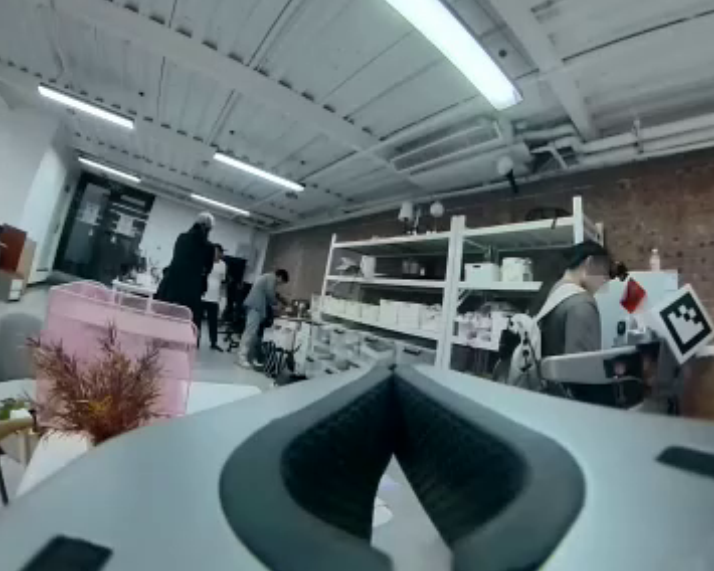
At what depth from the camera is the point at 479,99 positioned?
76.72 inches

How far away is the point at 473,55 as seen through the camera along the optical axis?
122.2 cm

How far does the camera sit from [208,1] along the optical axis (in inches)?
57.13

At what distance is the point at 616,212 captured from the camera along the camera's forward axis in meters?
1.89

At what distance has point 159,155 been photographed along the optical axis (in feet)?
14.40

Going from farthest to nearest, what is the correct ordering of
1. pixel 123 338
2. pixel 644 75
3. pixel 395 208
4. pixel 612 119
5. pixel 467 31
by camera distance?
1. pixel 395 208
2. pixel 612 119
3. pixel 644 75
4. pixel 467 31
5. pixel 123 338

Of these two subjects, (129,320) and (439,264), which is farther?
(439,264)

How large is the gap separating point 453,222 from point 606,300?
135.0cm

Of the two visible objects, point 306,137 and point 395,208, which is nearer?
point 306,137

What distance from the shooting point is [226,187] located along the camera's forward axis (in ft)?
17.81

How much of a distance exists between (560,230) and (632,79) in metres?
1.30

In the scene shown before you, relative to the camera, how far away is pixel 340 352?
324.3cm

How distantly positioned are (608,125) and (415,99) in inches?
70.20

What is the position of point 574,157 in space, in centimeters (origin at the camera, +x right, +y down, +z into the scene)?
(180.6, -101.1, 198.5)

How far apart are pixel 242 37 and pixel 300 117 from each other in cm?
86.4

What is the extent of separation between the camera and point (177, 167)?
4800 mm

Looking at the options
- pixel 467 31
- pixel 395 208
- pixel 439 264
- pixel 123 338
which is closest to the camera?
pixel 123 338

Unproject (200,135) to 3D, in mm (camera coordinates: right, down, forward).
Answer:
(-2192, -1948, 3609)

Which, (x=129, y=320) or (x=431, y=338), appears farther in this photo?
(x=431, y=338)

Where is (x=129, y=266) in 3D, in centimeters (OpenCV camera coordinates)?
(-360.7, -17.4, 432.5)

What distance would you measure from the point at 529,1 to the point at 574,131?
1160 mm

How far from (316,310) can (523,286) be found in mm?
2949

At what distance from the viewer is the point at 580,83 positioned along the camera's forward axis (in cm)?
155.4
